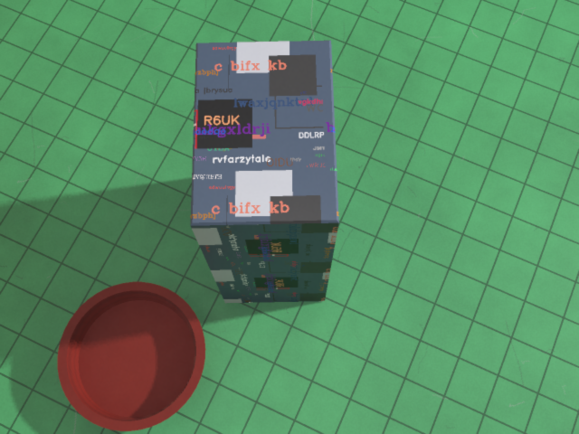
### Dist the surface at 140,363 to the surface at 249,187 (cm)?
15

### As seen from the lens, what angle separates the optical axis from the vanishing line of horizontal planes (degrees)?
71

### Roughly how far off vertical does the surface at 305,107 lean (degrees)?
90

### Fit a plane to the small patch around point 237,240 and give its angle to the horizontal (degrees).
90

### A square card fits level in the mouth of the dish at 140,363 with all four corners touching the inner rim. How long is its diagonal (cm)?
6

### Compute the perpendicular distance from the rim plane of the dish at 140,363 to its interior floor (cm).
1

